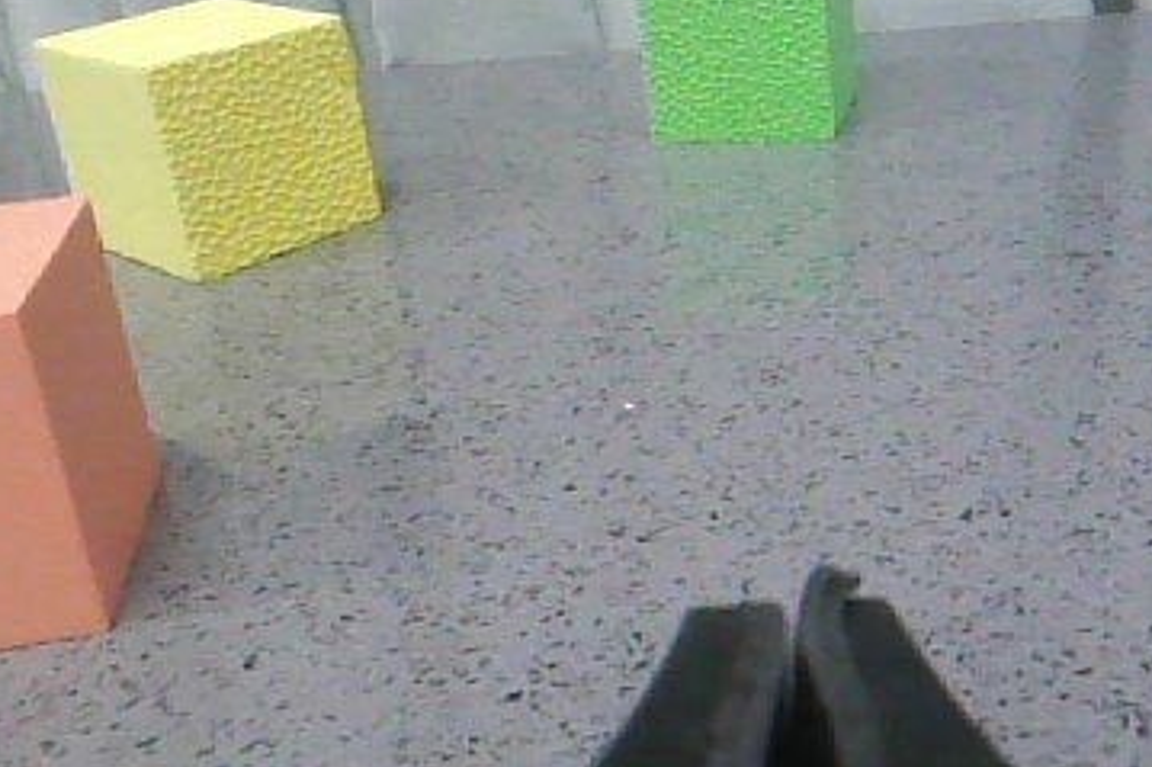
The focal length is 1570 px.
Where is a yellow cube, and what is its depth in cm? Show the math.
Position in the image: (210, 120)
Endpoints: (69, 172), (359, 102)
Size in pixels = √((359 - 69)² + (172 - 102)²) = 298 px
Actual size ≈ 8.4 cm
Distance from the camera = focal length × actual size / size in pixels = 1570 × 8.4 / 298 = 44.3 cm
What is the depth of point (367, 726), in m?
0.247
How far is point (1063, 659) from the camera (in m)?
0.250
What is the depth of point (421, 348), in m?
0.379
